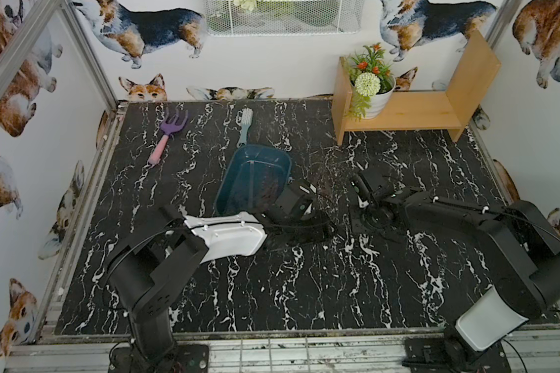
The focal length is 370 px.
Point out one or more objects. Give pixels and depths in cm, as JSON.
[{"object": "potted flower white pot", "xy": [372, 80], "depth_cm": 95.4}, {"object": "wooden corner shelf", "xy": [451, 110], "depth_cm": 112.1}, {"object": "purple pink toy fork", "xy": [170, 126], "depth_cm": 117.7}]
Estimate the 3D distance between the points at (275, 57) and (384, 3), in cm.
34.7
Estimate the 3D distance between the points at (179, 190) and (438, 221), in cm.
68.3
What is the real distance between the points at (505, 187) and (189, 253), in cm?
98.7
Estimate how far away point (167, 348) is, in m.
0.638
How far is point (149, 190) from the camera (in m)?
1.021
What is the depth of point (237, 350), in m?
0.780
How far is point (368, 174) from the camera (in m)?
0.774
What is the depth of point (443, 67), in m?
1.185
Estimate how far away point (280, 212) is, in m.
0.720
